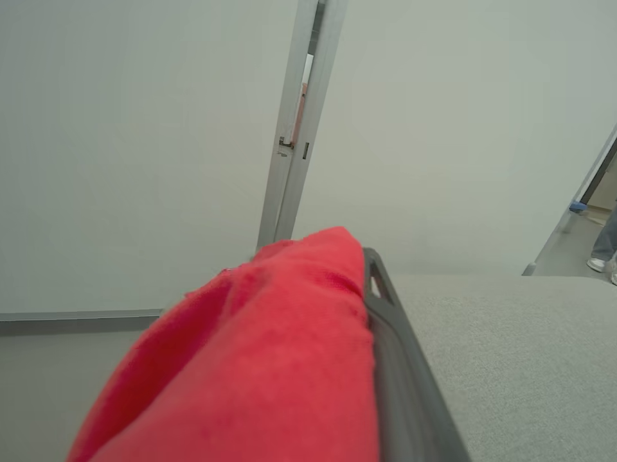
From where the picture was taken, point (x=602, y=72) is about 74.9cm away.
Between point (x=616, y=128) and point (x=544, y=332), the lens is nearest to point (x=544, y=332).
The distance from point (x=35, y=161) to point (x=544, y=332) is 86.0cm.
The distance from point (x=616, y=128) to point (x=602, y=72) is 21.3cm.
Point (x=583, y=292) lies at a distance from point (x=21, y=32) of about 110.2cm.
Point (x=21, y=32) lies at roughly 45.9cm from the camera.
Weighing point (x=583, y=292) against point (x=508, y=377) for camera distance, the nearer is point (x=508, y=377).
